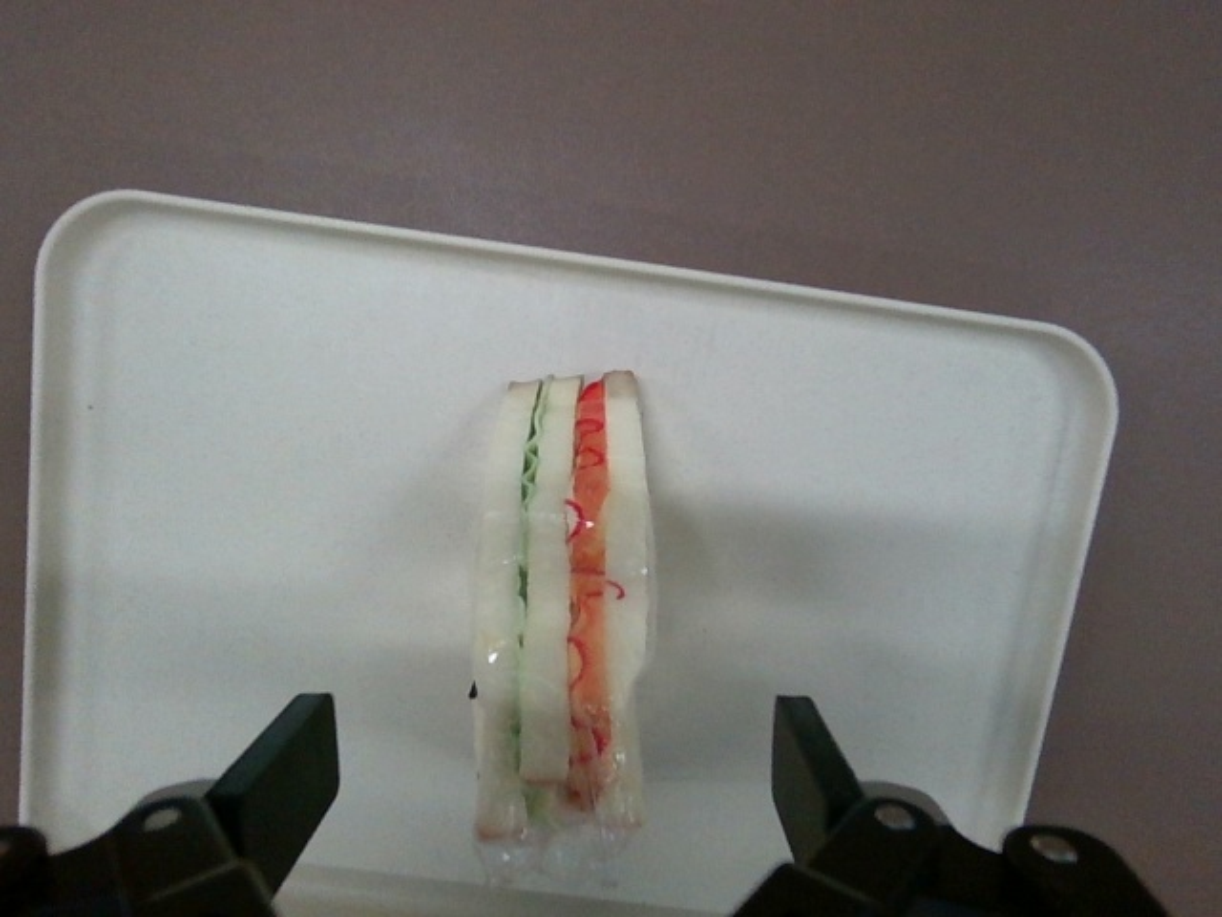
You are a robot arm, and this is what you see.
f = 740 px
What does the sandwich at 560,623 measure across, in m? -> 0.051 metres.
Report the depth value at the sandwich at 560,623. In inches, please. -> 8.1 inches.
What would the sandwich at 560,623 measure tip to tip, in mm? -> 148 millimetres.
